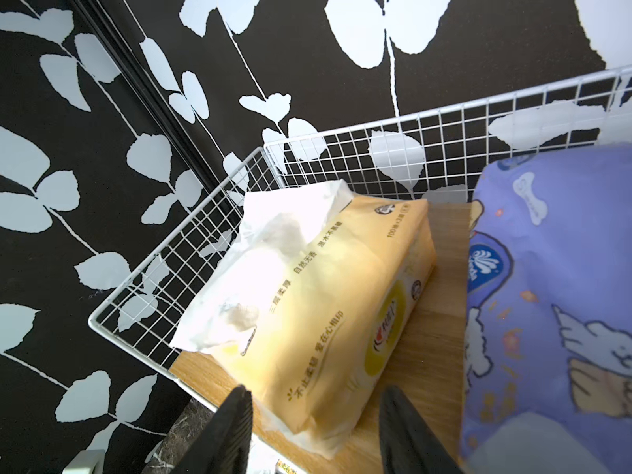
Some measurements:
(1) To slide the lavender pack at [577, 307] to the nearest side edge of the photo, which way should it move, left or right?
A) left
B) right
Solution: B
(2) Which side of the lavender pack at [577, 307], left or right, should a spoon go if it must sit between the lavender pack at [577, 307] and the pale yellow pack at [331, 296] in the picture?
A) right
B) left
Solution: B
